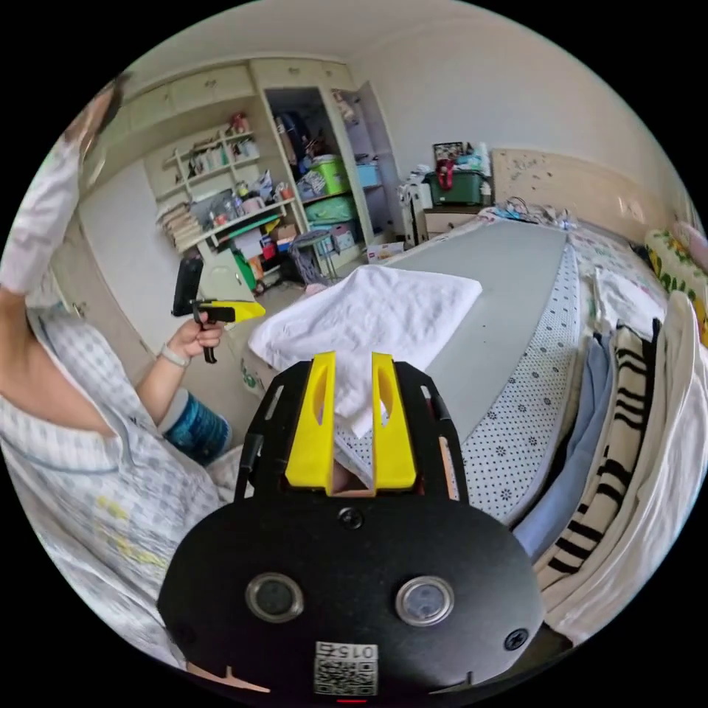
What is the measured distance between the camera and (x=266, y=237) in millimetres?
2104

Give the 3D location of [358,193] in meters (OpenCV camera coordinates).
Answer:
(0.025, -1.983, 2.036)

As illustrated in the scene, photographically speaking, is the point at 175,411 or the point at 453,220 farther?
the point at 453,220

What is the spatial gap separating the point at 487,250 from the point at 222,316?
0.871 metres

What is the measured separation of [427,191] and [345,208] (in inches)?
40.10

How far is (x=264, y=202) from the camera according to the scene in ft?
5.794

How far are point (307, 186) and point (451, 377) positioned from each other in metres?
2.620

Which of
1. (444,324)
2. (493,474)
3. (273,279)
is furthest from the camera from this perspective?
(273,279)

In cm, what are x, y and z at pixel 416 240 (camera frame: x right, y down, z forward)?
(68.1, -135.6, 210.6)

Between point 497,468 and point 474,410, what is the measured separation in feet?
0.256

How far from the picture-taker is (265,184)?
1.780m

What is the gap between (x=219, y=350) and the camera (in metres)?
1.762

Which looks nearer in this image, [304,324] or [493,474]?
[493,474]

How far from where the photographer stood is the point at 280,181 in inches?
67.59

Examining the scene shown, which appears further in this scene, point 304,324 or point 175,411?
point 175,411

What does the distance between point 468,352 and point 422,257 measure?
1.770 ft

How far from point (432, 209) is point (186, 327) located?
2270 mm

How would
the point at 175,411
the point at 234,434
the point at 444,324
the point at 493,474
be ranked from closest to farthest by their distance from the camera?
the point at 493,474, the point at 444,324, the point at 175,411, the point at 234,434

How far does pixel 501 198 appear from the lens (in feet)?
4.612

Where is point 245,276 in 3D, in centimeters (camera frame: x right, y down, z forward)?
(-122.3, -92.0, 201.0)

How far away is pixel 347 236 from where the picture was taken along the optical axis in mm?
2491

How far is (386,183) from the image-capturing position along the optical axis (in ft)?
7.380

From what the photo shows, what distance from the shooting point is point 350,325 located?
39.6 centimetres
